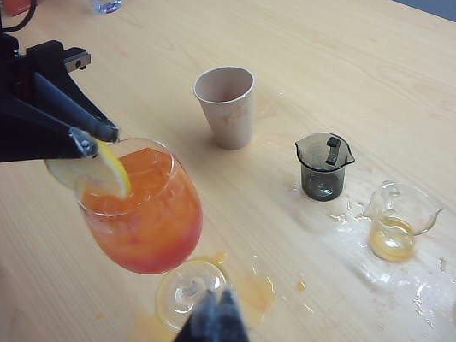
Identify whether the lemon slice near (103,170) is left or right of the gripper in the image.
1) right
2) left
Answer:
2
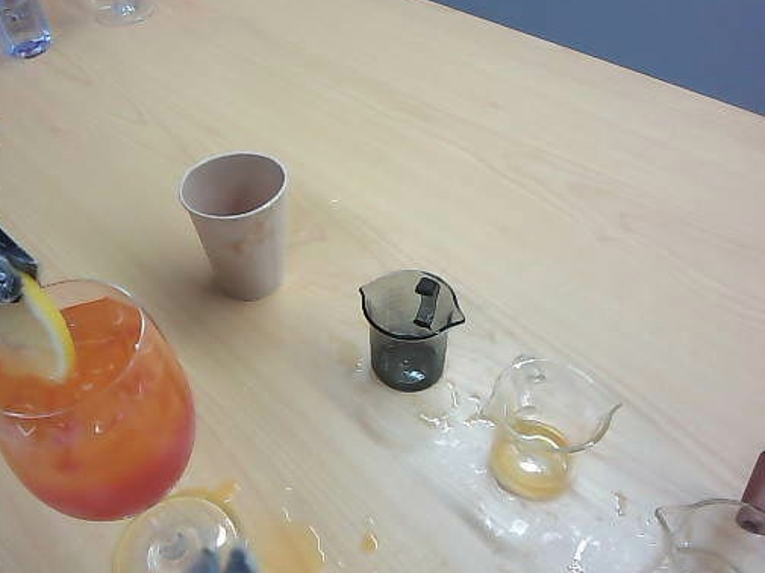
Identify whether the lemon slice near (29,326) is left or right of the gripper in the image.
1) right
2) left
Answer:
2
